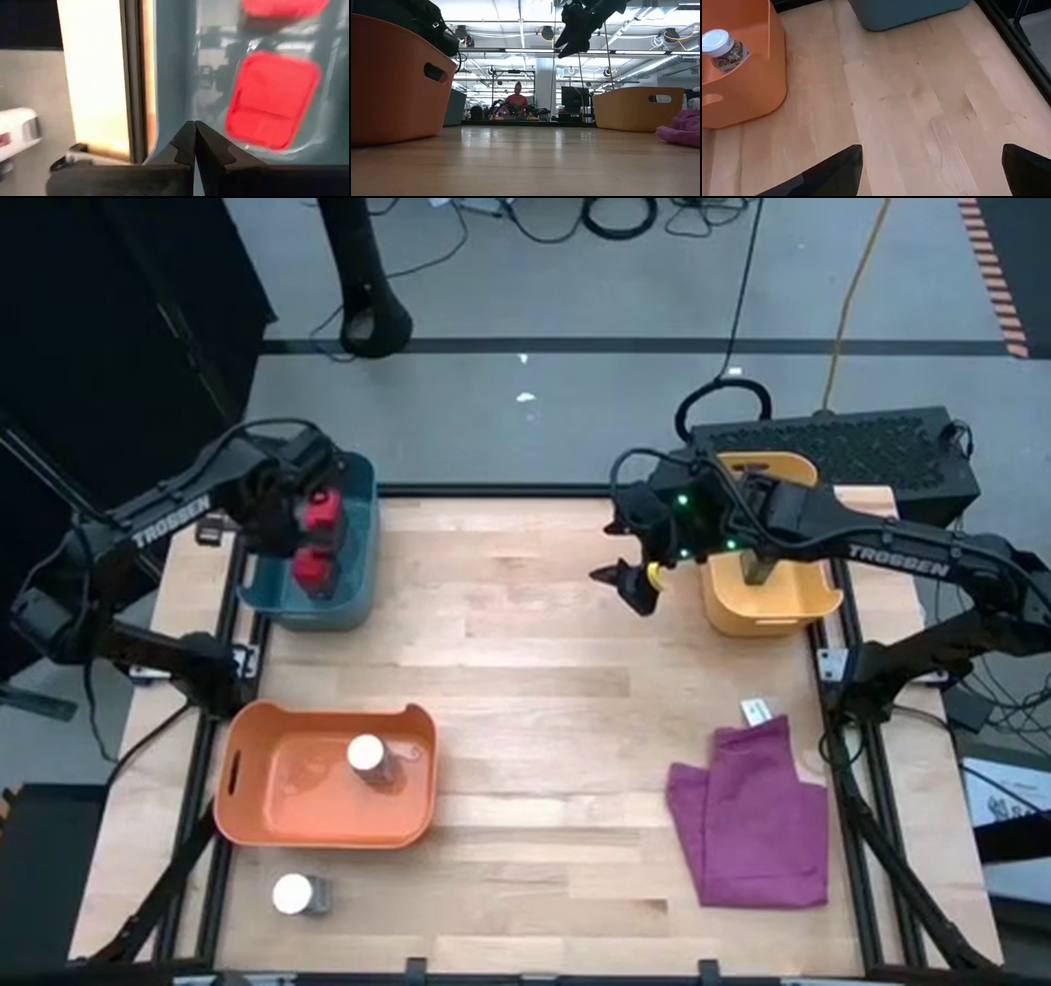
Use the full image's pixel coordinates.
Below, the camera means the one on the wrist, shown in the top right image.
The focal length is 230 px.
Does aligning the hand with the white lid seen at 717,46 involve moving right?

no

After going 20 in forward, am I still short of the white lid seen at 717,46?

no

